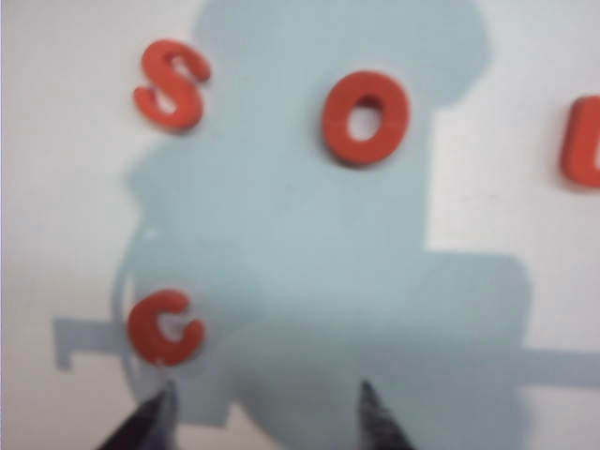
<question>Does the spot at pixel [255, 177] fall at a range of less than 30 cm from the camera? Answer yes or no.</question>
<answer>yes</answer>
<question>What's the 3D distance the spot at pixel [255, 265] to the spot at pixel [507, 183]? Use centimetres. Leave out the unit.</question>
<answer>7.7</answer>
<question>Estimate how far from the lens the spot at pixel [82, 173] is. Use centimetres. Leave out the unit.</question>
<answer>13.3</answer>
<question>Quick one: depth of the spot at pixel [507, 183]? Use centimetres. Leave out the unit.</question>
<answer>12.0</answer>
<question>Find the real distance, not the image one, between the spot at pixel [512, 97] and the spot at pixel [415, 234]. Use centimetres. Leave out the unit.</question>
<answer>4.5</answer>
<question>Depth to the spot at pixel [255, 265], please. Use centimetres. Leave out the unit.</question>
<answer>13.2</answer>
